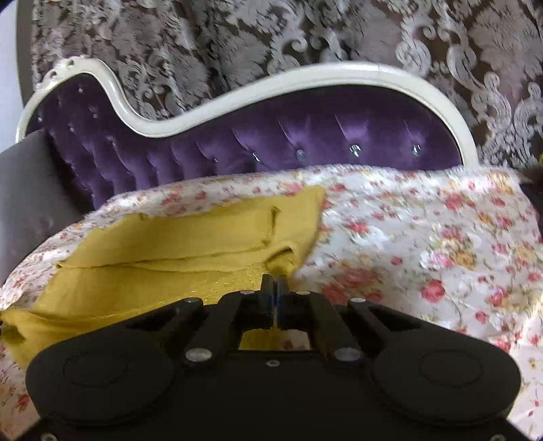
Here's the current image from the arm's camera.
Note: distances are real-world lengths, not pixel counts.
The direct distance between the spot at <155, 179> and the spot at <412, 40> works out to sixty-five centimetres.
The spot at <139, 31> is at a depth of forty-four centimetres.
The image puts the spot at <155, 179> at a depth of sixty centimetres.
The image puts the spot at <463, 101> at a depth of thirty-two centimetres.
Looking at the spot at <154, 162> and the spot at <283, 74>, the one further back is the spot at <154, 162>.
The estimated distance from the spot at <154, 162> to the spot at <463, 101> is seventy centimetres.
The range from the camera to the spot at <412, 40> is thirty centimetres.
